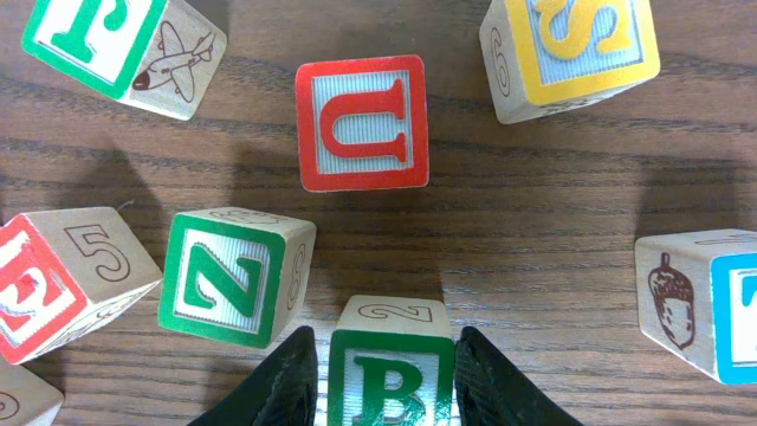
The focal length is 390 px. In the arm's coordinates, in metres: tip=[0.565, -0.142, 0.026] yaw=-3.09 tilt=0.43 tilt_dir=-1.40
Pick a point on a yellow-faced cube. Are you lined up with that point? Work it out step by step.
Yellow-faced cube: pixel (571, 52)
Spot straight below the gripper: (377, 349)
Error right in the picture ≈ 0.043 m
Error up in the picture ≈ 0.071 m
Picture right, in the arm's axes = (cos(yaw), sin(yaw)) = (cos(-3.09), sin(-3.09)) = (-0.999, -0.052)
Picture up, in the arm's axes = (-sin(yaw), cos(yaw)) = (0.052, -0.999)
Move = error right * picture right + error up * picture up = 0.043 * (-0.999, -0.052) + 0.071 * (0.052, -0.999) = (-0.039, -0.073) m
Target = tip + move = (0.565, -0.142) + (-0.039, -0.073) = (0.526, -0.215) m
Length of the move = sqrt((-0.039)^2 + (-0.073)^2) = 0.083 m
Lined up (within 0.02 m)? 0.083 >= 0.02, so no
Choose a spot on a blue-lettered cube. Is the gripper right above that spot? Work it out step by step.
Blue-lettered cube: pixel (694, 265)
Spot straight below the gripper: (377, 349)
Error right in the picture ≈ 0.075 m
Error up in the picture ≈ 0.023 m
Picture right, in the arm's axes = (cos(yaw), sin(yaw)) = (cos(-3.09), sin(-3.09)) = (-0.999, -0.052)
Picture up, in the arm's axes = (-sin(yaw), cos(yaw)) = (0.052, -0.999)
Move = error right * picture right + error up * picture up = 0.075 * (-0.999, -0.052) + 0.023 * (0.052, -0.999) = (-0.074, -0.027) m
Target = tip + move = (0.565, -0.142) + (-0.074, -0.027) = (0.491, -0.169) m
Length of the move = sqrt((-0.074)^2 + (-0.027)^2) = 0.079 m
Lined up (within 0.02 m)? 0.079 >= 0.02, so no
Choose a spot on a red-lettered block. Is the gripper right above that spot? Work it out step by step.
Red-lettered block: pixel (361, 95)
Spot straight below the gripper: (377, 349)
Error right in the picture ≈ -0.005 m
Error up in the picture ≈ 0.061 m
Picture right, in the arm's axes = (cos(yaw), sin(yaw)) = (cos(-3.09), sin(-3.09)) = (-0.999, -0.052)
Picture up, in the arm's axes = (-sin(yaw), cos(yaw)) = (0.052, -0.999)
Move = error right * picture right + error up * picture up = -0.005 * (-0.999, -0.052) + 0.061 * (0.052, -0.999) = (0.008, -0.061) m
Target = tip + move = (0.565, -0.142) + (0.008, -0.061) = (0.573, -0.203) m
Length of the move = sqrt(0.008^2 + (-0.061)^2) = 0.062 m
Lined up (within 0.02 m)? 0.062 >= 0.02, so no
